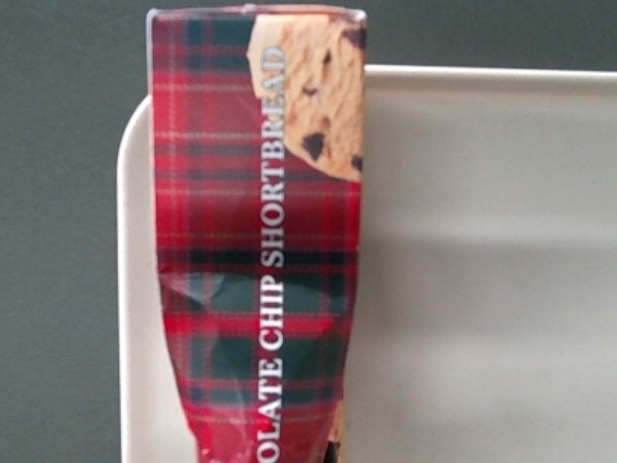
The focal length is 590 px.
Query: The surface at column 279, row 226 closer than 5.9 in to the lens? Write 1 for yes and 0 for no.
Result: 1
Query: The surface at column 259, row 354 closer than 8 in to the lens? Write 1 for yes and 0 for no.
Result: 1
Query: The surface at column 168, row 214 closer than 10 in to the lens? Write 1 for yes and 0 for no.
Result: 1
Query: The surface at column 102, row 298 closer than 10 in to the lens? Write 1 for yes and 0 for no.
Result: 1
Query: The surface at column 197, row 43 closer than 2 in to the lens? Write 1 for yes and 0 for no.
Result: 0
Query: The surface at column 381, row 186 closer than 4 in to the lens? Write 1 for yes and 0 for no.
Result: 0
